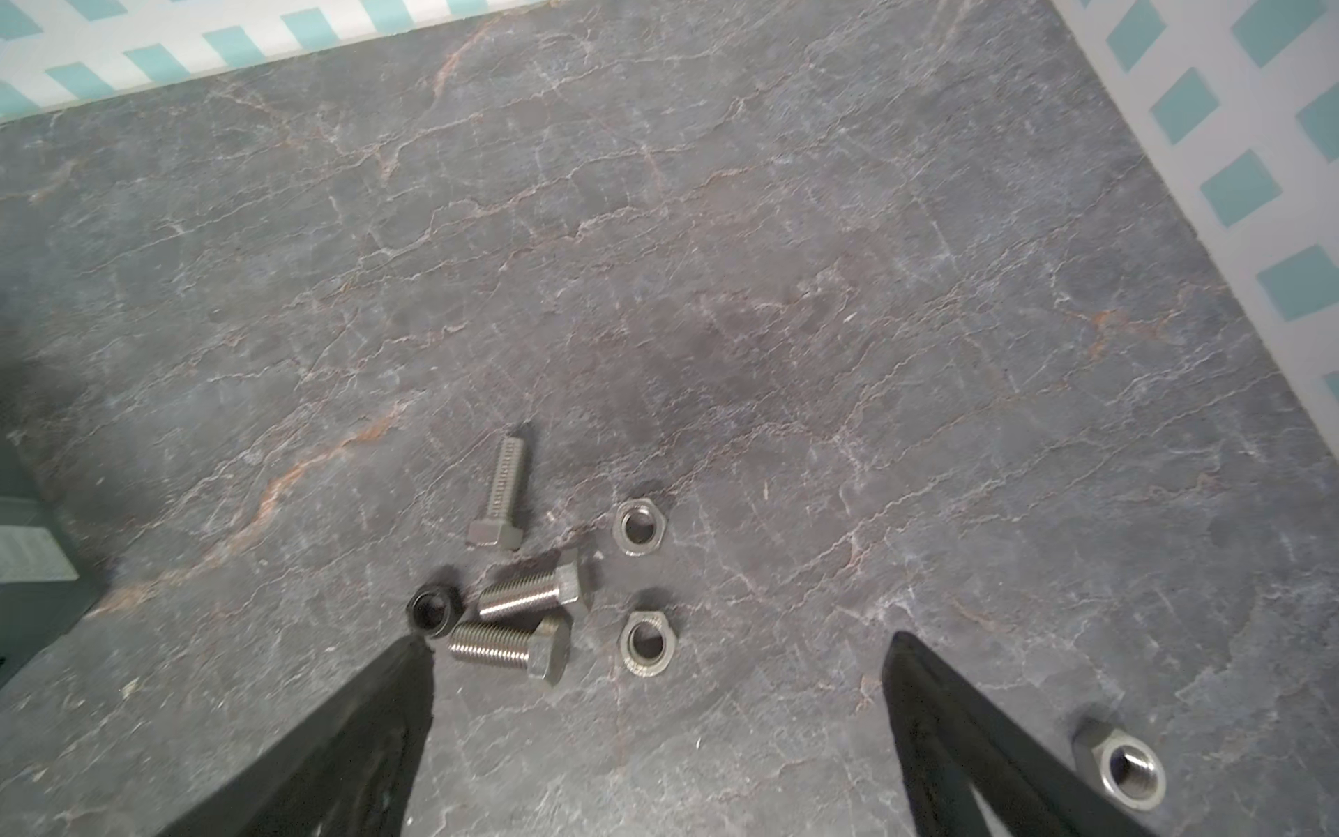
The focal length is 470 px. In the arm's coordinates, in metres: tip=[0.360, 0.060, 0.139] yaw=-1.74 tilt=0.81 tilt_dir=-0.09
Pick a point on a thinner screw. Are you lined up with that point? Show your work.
Thinner screw: pixel (499, 492)
Going straight down, the gripper lands at: (678, 616)
Gap right in the image ~ -0.083 m
Gap up in the image ~ 0.053 m
Image right, in the arm's axes = (cos(yaw), sin(yaw)) = (cos(-1.74), sin(-1.74)) = (-0.168, -0.986)
Image up, in the arm's axes = (-sin(yaw), cos(yaw)) = (0.986, -0.168)
Move = gap right * image right + gap up * image up = -0.083 * (-0.168, -0.986) + 0.053 * (0.986, -0.168) = (0.066, 0.073) m
Target = tip + move = (0.360, 0.060) + (0.066, 0.073) = (0.426, 0.133) m
Distance to move = sqrt(0.066**2 + 0.073**2) = 0.098 m
Lined up (within 0.02 m)? 0.098 >= 0.02, so no
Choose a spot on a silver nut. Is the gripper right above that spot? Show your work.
Silver nut: pixel (646, 644)
Going straight down, the gripper lands at: (678, 616)
Gap right in the image ~ -0.015 m
Gap up in the image ~ -0.011 m
Image right, in the arm's axes = (cos(yaw), sin(yaw)) = (cos(-1.74), sin(-1.74)) = (-0.168, -0.986)
Image up, in the arm's axes = (-sin(yaw), cos(yaw)) = (0.986, -0.168)
Move = gap right * image right + gap up * image up = -0.015 * (-0.168, -0.986) + (-0.011) * (0.986, -0.168) = (-0.008, 0.017) m
Target = tip + move = (0.360, 0.060) + (-0.008, 0.017) = (0.352, 0.077) m
Distance to move = sqrt((-0.008)**2 + 0.017**2) = 0.019 m
Lined up (within 0.02 m)? 0.019 < 0.02, so yes
